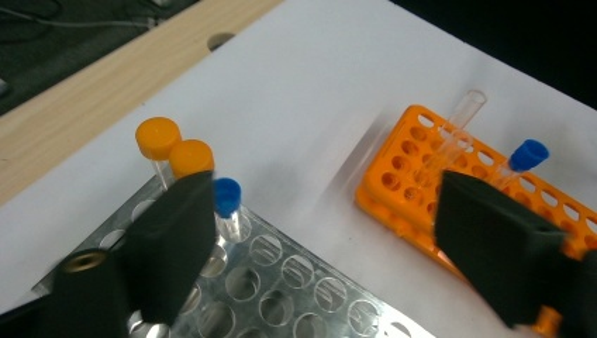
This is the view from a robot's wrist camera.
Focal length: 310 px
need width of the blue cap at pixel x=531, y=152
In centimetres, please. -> 1.5 centimetres
